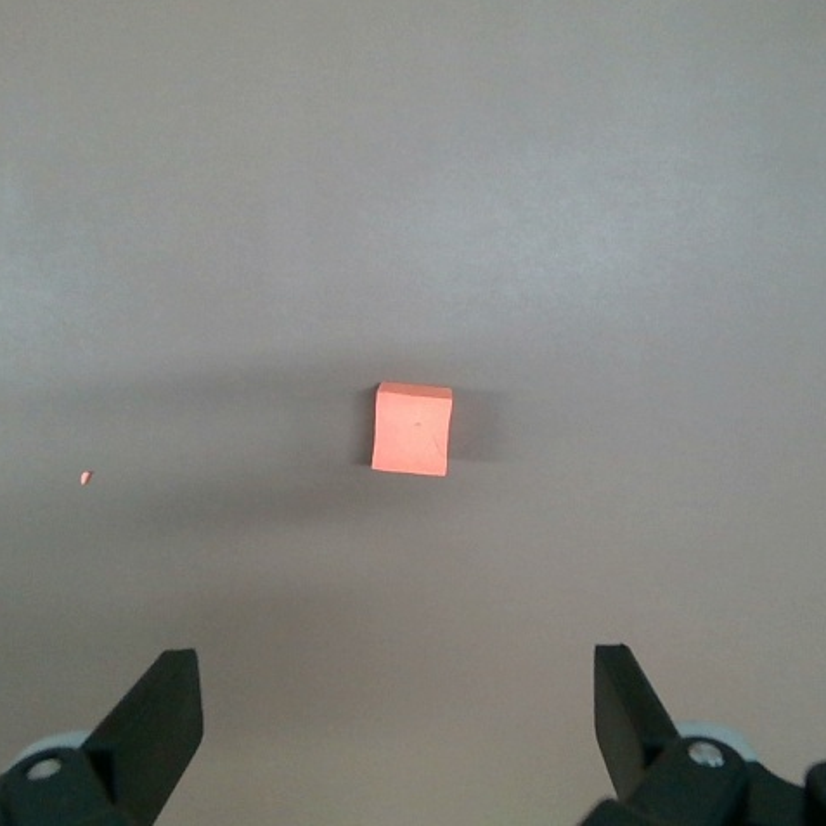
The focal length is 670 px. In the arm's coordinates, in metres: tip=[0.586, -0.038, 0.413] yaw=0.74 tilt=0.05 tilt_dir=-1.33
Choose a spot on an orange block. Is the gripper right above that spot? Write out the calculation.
Orange block: pixel (413, 411)
Spot straight below the gripper: (435, 416)
Error right in the image ≈ -0.017 m
Error up in the image ≈ 0.003 m
Image right, in the arm's axes = (cos(yaw), sin(yaw)) = (cos(0.74), sin(0.74)) = (0.738, 0.674)
Image up, in the arm's axes = (-sin(yaw), cos(yaw)) = (-0.674, 0.738)
Move = error right × image right + error up × image up = -0.017 × (0.738, 0.674) + 0.003 × (-0.674, 0.738) = (-0.015, -0.009) m
Target = tip + move = (0.586, -0.038) + (-0.015, -0.009) = (0.571, -0.047) m
Length of the move = √((-0.015)² + (-0.009)²) = 0.017 m
Lined up (within 0.02 m)? 0.017 < 0.02, so yes
